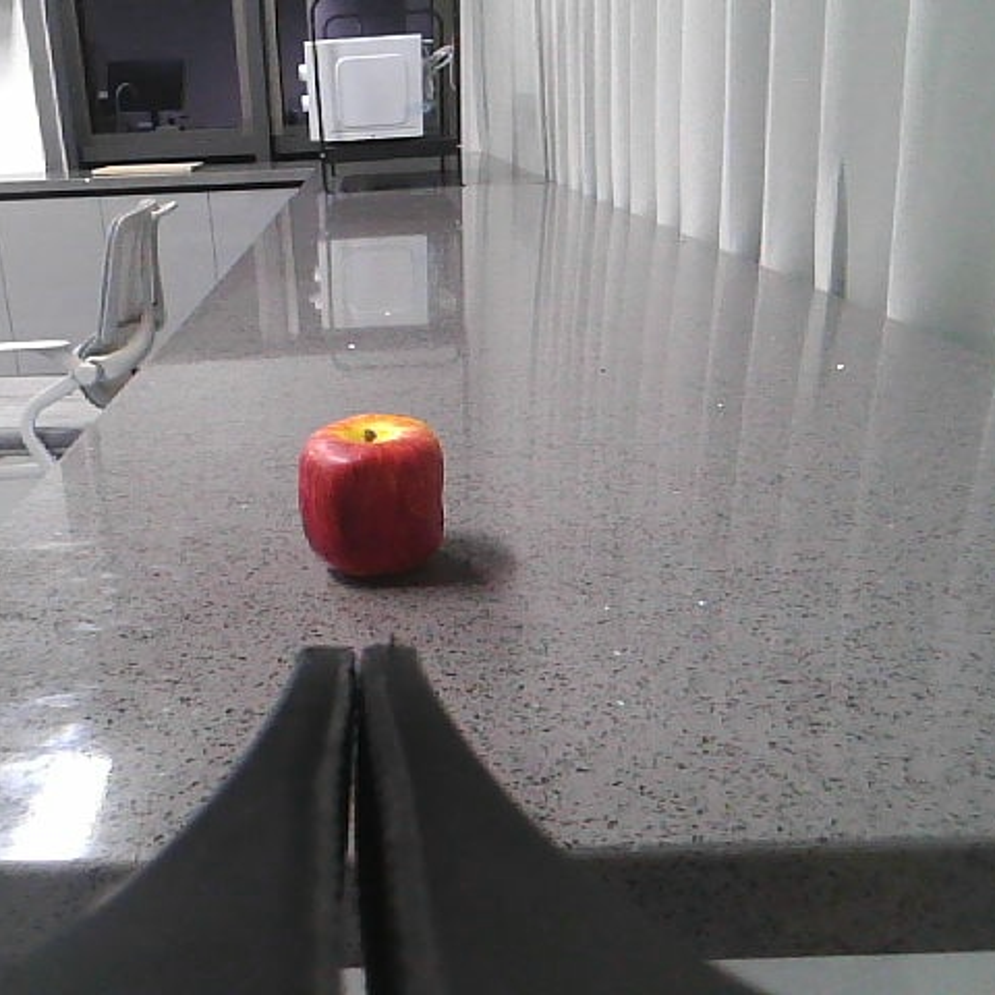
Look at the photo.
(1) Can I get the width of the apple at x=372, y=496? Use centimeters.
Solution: 6.2 centimeters
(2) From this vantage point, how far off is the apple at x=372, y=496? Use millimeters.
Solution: 432 millimeters
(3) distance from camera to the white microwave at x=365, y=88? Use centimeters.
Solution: 262.0 centimeters
